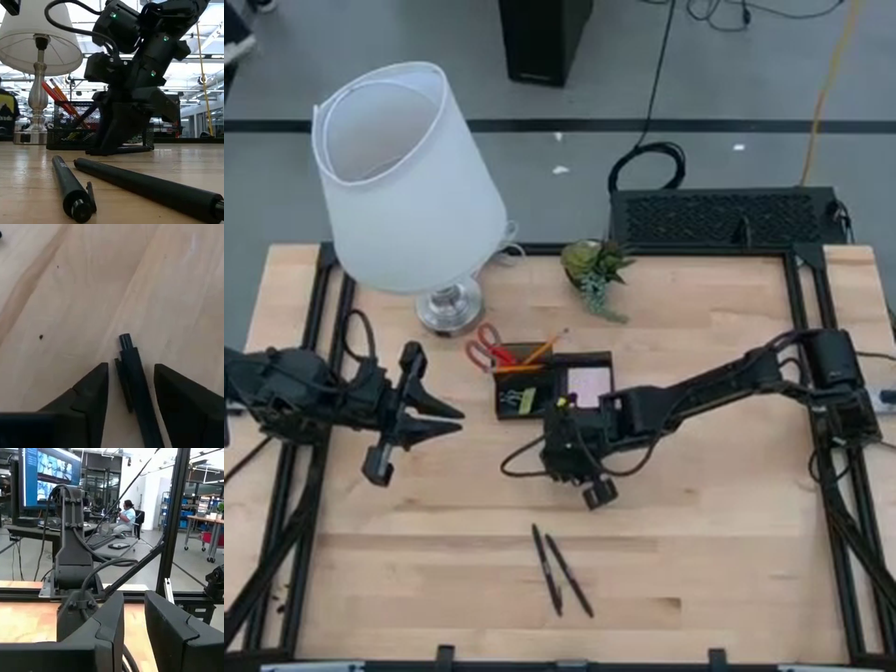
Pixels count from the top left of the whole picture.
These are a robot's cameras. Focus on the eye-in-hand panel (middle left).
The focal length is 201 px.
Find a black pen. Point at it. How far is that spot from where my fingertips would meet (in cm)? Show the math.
Where the fingertips would meet: pixel (130, 370), depth ≈ 10.9 cm
Black pen: pixel (133, 379), depth ≈ 10.0 cm
Ahead = object depth − fingertip depth = 10.0 − 10.9 = -0.9 cm
Right of the fingertips ≈ 0.1 cm
Down from the fingertips ≈ 0.3 cm
Straight-line distance = √(ahead² + right² + down²) = √((-0.9)² + 0.1² + 0.3²) = 1.0 cm
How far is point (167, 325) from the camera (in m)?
0.11
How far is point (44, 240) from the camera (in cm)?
10.6
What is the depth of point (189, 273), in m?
0.12
